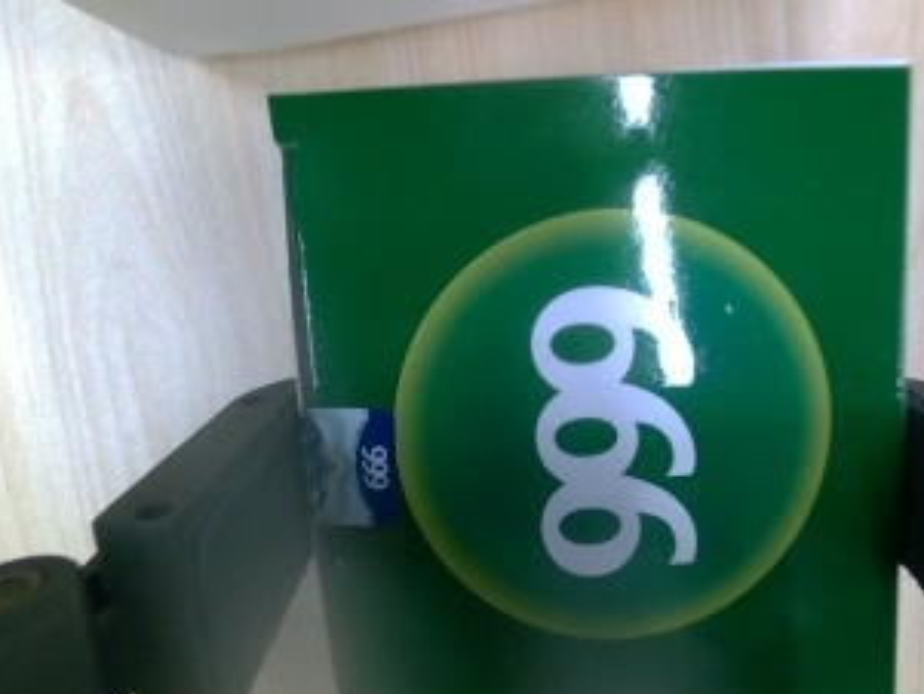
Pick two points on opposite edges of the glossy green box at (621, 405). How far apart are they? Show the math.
Actual size ≈ 6.0 cm
Edges: (395, 415), (901, 394)
Size in the image = √((901 - 395)² + (415 - 394)²) = 506 px
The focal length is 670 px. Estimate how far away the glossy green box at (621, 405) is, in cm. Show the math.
Depth = focal length · actual size / size in the image = 670 · 6.0 / 506 = 7.9 cm
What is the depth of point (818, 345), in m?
0.078
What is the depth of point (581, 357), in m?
0.077
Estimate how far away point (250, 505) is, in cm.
7.3
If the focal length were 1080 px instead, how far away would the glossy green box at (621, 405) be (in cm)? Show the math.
Depth = focal length · actual size / size in the image = 1080 · 6.0 / 506 = 12.8 cm
